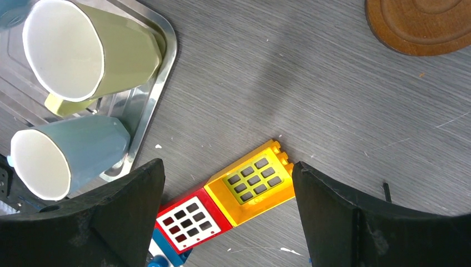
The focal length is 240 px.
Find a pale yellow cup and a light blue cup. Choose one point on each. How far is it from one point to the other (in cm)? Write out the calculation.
Pale yellow cup: pixel (84, 53), depth ≈ 24.1 cm
Light blue cup: pixel (60, 153), depth ≈ 23.9 cm
Gap in the image plane ≈ 10.3 cm
Depth gap = 24.1 − 23.9 = 0.2 cm
Straight-line distance = √(gap in the image plane² + depth gap²) = √(10.3² + 0.2²) = 10.3 cm
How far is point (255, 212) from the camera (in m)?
0.293
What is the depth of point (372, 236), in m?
0.065
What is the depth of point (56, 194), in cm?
26.2
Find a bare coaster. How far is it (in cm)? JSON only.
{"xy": [421, 22], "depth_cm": 21.0}
